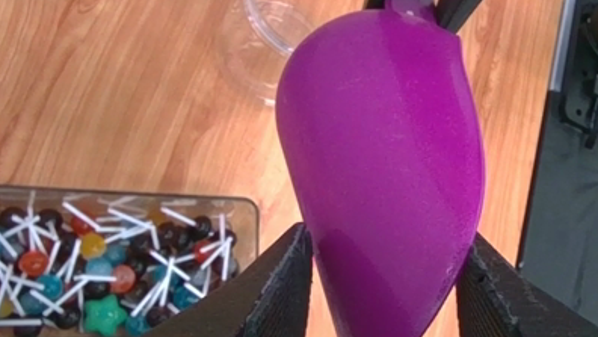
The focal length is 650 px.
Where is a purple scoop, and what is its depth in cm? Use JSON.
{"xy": [378, 118], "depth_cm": 14.6}
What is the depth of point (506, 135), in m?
0.544
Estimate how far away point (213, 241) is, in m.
0.410
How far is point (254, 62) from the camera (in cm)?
46.5
